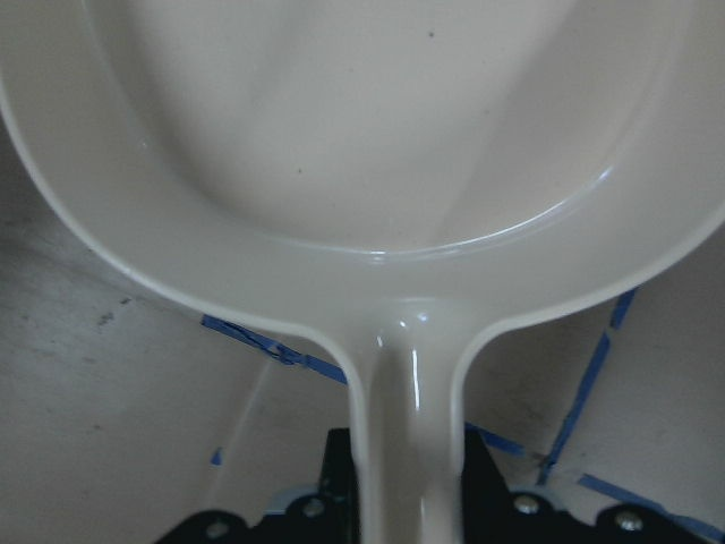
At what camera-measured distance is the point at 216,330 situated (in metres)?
0.394

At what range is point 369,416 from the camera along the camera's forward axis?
0.136 metres

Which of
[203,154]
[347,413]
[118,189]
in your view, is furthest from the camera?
[347,413]

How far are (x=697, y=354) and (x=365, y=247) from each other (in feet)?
1.121

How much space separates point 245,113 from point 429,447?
13.2 centimetres

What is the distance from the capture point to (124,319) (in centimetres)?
39.0

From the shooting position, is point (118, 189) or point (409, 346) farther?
point (118, 189)

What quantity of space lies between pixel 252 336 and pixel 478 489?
0.965 ft

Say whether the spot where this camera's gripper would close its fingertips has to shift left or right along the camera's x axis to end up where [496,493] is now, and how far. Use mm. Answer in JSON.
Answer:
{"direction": "right", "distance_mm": 18}

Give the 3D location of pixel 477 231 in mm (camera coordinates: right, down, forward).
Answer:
(43, -15, 201)

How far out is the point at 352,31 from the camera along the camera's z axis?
0.185 m

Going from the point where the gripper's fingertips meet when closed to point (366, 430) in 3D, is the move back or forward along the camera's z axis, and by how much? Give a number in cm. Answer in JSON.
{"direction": "back", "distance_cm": 2.7}

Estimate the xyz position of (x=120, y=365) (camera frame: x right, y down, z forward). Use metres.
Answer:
(-0.182, 0.070, 0.393)

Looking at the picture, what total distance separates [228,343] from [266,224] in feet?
0.727

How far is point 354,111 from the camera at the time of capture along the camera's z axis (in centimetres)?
19.3

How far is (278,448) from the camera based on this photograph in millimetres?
402

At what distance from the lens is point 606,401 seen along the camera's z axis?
409 mm

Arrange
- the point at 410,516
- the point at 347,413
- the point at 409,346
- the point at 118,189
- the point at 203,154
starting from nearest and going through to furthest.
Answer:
1. the point at 410,516
2. the point at 409,346
3. the point at 118,189
4. the point at 203,154
5. the point at 347,413

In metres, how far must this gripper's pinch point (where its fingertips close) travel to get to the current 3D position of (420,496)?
0.030

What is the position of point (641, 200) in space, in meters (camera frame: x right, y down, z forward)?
(0.093, -0.024, 0.176)

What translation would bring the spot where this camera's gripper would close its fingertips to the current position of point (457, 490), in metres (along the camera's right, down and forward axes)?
(0.010, -0.005, -0.033)

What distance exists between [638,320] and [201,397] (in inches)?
13.34

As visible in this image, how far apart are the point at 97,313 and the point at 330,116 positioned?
0.930 feet

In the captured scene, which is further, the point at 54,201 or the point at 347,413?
the point at 347,413

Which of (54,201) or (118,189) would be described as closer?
(54,201)

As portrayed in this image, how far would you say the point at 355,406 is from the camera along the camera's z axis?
13.7 cm

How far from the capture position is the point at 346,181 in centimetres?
19.7
